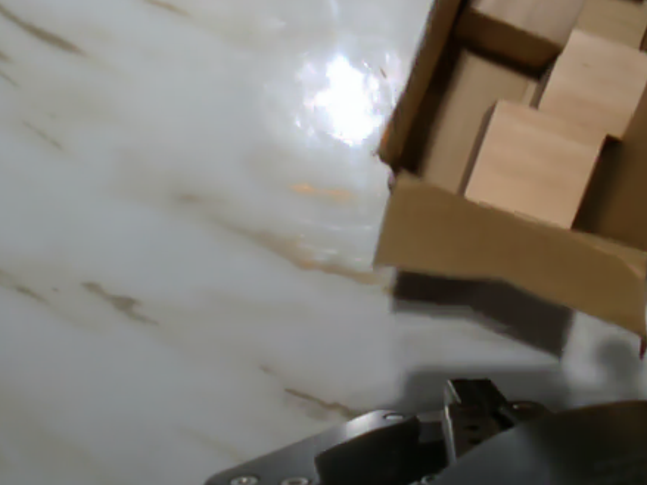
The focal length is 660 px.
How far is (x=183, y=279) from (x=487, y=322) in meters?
0.199

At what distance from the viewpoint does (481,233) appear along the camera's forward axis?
269 millimetres

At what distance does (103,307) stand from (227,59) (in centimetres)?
18.0

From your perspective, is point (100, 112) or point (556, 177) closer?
point (556, 177)

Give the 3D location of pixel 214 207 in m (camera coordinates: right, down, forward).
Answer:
(-0.070, -0.023, 0.436)

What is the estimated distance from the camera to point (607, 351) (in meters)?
0.420

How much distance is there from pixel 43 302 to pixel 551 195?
1.070ft

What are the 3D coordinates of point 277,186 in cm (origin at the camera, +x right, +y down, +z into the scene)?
(-2.9, -3.6, 43.2)

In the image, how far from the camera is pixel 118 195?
441 millimetres

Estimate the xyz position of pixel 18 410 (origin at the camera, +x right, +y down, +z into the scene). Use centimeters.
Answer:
(-20.0, 11.0, 45.2)

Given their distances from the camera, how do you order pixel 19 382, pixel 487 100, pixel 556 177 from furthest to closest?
pixel 19 382, pixel 487 100, pixel 556 177

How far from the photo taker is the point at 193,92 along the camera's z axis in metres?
0.434

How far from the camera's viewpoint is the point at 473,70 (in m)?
0.415

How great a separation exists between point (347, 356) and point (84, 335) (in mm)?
172

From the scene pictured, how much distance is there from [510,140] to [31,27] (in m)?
0.312

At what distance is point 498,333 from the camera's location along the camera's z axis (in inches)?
16.74

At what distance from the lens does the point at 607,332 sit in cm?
42.0

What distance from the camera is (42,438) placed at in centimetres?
45.1

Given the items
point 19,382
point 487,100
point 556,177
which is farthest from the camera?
point 19,382

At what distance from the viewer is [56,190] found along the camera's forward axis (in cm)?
44.4

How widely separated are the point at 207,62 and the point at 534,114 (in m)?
0.209

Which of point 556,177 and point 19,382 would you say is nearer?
point 556,177
